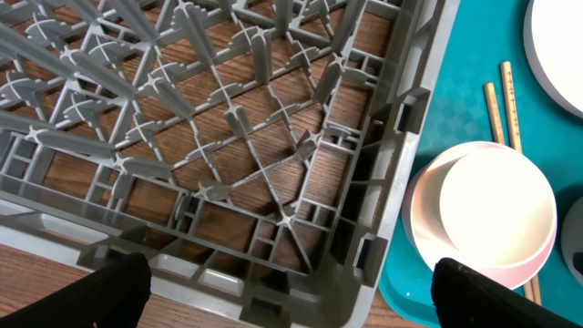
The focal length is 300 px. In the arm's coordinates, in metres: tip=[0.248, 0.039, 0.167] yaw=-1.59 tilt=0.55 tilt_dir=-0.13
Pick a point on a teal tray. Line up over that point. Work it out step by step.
Teal tray: pixel (486, 33)
Going straight down, the gripper lands at: (277, 221)
Offset right in the image ≈ 0.205 m
Offset up in the image ≈ 0.183 m
Image right, in the arm's axes = (cos(yaw), sin(yaw)) = (cos(-1.59), sin(-1.59)) = (-0.019, -1.000)
Image up, in the arm's axes = (-sin(yaw), cos(yaw)) = (1.000, -0.019)
Move = offset right * image right + offset up * image up = 0.205 * (-0.019, -1.000) + 0.183 * (1.000, -0.019) = (0.179, -0.208) m
New position = tip + move = (0.248, 0.039) + (0.179, -0.208) = (0.427, -0.169) m
Length of the move = sqrt(0.179^2 + (-0.208)^2) = 0.274 m
Lined up before the move (within 0.02 m)? 0.274 >= 0.02, so no
